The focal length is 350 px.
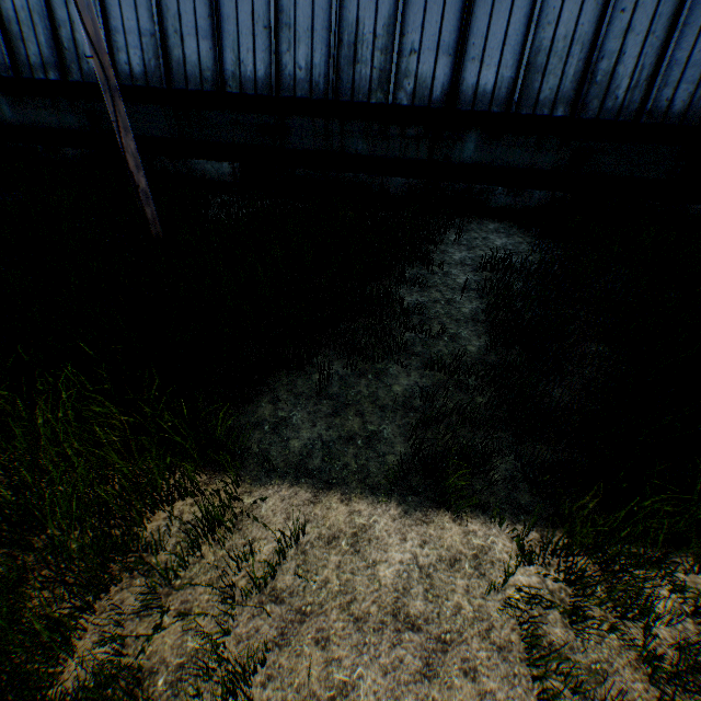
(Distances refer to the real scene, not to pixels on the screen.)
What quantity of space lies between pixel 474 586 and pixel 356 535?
0.98 meters

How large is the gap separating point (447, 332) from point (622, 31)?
323 inches

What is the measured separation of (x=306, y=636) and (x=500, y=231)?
866cm

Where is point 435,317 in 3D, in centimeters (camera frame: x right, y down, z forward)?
(133, -52, 550)

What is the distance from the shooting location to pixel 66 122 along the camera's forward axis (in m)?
9.98

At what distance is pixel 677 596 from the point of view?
267 cm

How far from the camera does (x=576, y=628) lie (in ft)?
8.11

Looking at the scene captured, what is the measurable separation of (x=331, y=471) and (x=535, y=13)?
10.2m

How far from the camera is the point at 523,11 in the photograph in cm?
756

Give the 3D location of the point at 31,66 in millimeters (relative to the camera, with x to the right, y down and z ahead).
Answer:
(-8483, -7552, 9312)

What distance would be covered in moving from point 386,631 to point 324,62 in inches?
422

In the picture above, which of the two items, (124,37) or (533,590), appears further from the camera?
(124,37)

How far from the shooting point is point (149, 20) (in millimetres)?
8523

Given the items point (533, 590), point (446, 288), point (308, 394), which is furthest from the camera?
point (446, 288)

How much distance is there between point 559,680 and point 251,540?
7.67 feet

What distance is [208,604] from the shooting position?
8.30ft

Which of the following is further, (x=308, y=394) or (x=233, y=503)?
(x=308, y=394)

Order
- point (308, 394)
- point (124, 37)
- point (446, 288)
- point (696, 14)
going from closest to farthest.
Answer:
point (308, 394) → point (446, 288) → point (696, 14) → point (124, 37)

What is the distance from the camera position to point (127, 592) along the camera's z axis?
101 inches

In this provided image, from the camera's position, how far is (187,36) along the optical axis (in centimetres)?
856

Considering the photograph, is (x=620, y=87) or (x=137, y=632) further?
(x=620, y=87)

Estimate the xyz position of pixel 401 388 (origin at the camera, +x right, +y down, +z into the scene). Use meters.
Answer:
(0.62, 0.46, 4.28)

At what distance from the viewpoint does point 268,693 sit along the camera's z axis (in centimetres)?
219
